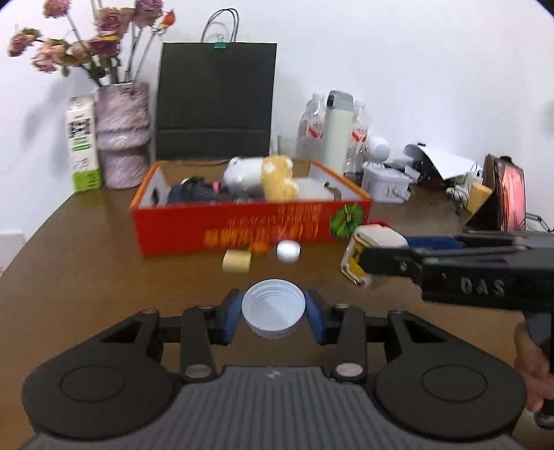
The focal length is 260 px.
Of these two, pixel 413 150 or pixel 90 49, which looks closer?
pixel 90 49

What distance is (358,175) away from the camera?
2.184 ft

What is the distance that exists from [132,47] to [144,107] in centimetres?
14.0

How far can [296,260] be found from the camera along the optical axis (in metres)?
0.321

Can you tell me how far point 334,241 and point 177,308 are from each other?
0.765 feet

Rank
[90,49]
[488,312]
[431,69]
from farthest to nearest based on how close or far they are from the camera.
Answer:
1. [431,69]
2. [90,49]
3. [488,312]

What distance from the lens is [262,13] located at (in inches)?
18.20

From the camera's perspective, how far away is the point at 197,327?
8.3cm

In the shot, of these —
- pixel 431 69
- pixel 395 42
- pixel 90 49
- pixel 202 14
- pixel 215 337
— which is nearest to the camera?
pixel 215 337

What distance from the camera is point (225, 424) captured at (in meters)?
0.040

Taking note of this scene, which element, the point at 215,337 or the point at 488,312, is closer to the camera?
the point at 215,337

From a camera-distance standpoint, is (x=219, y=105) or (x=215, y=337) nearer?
(x=215, y=337)

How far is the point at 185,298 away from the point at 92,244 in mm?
188

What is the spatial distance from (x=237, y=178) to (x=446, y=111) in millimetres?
790

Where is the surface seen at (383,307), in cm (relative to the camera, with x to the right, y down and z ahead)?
(11.9, 8.4, 25.5)

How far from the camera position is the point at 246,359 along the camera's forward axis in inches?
7.52

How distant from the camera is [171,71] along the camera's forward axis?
0.414 meters

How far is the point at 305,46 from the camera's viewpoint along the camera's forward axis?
0.527 meters

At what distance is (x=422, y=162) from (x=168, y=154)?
0.756 meters

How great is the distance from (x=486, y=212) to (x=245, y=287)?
514 millimetres

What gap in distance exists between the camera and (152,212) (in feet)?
0.864

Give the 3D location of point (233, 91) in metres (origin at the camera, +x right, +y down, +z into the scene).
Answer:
(-0.084, -0.280, 0.466)

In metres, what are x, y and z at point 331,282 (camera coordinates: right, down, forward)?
(0.064, 0.061, 0.287)
